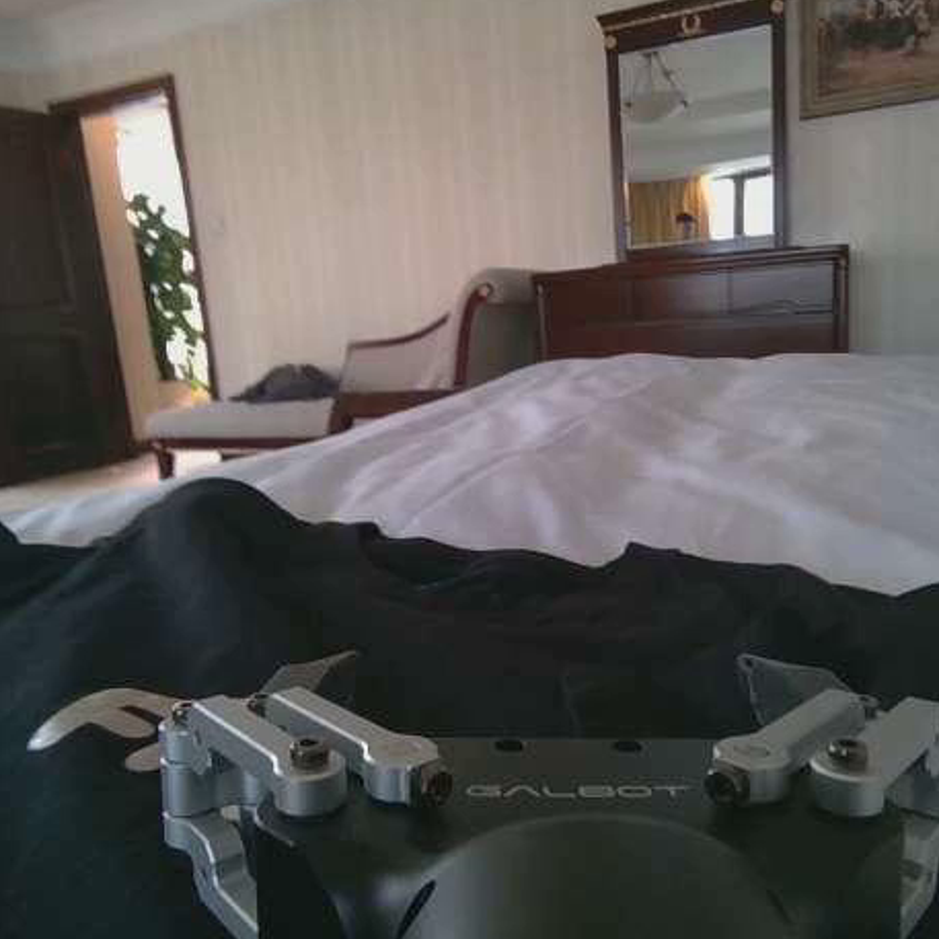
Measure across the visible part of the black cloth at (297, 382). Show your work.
Real span: about 43.1 cm
Edges: (250, 385), (334, 380)
Span in pixels = sqrt((334 - 250)^2 + (385 - 380)^2) = 84 px
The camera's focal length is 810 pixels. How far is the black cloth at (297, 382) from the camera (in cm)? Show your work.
Distance from the camera = focal length * real span / span in pixels = 810 * 43.1 / 84 = 415.6 cm
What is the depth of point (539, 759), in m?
0.14
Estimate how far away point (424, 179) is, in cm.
379.7
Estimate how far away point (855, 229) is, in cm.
314.8
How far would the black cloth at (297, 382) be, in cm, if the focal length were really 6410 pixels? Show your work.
Distance from the camera = focal length * real span / span in pixels = 6410 * 43.1 / 84 = 3288.9 cm
